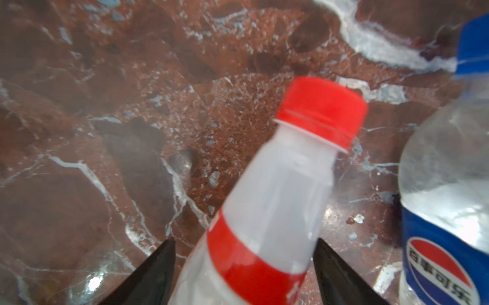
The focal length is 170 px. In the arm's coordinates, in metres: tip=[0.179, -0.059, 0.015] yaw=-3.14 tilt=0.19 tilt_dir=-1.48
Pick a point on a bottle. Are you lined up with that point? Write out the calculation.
Bottle: pixel (444, 166)
Where the gripper would land: (242, 234)
Error right in the image ≈ 0.079 m
Error up in the image ≈ 0.052 m
Image right, in the arm's axes = (cos(yaw), sin(yaw)) = (cos(-3.14), sin(-3.14)) = (-1.000, -0.002)
Image up, in the arm's axes = (-sin(yaw), cos(yaw)) = (0.002, -1.000)
Move = error right * image right + error up * image up = 0.079 * (-1.000, -0.002) + 0.052 * (0.002, -1.000) = (-0.079, -0.052) m
Target = tip + move = (0.179, -0.059) + (-0.079, -0.052) = (0.100, -0.111) m
Distance to move = sqrt((-0.079)^2 + (-0.052)^2) = 0.095 m
Lined up (within 0.02 m)? 0.095 >= 0.02, so no
